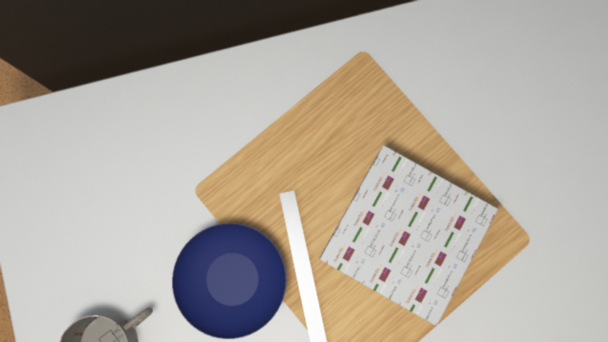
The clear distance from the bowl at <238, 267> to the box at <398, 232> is 2.0 inches.
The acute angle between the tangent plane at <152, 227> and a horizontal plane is 0°.
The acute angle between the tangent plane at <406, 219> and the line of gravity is 90°.
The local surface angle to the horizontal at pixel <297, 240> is 0°.
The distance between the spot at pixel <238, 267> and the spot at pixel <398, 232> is 9.6 inches.
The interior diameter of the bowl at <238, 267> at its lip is 6.4 inches.
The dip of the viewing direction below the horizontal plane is 83°.
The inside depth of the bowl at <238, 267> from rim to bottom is 1.6 inches.
